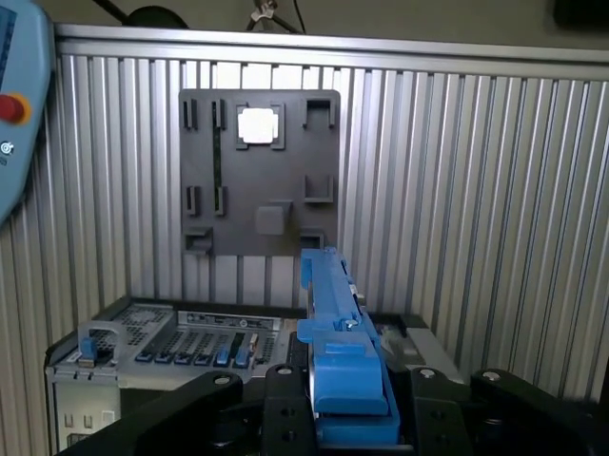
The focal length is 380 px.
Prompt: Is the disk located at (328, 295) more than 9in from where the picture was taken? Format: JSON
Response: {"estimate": false}

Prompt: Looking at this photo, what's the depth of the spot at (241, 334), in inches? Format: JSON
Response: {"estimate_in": 19.2}

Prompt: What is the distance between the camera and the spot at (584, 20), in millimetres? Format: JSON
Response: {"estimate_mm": 1214}

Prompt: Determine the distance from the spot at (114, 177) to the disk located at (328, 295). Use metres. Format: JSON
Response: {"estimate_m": 0.432}

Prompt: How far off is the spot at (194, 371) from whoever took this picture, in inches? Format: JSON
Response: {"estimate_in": 14.8}

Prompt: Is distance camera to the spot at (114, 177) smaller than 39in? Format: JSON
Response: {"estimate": true}

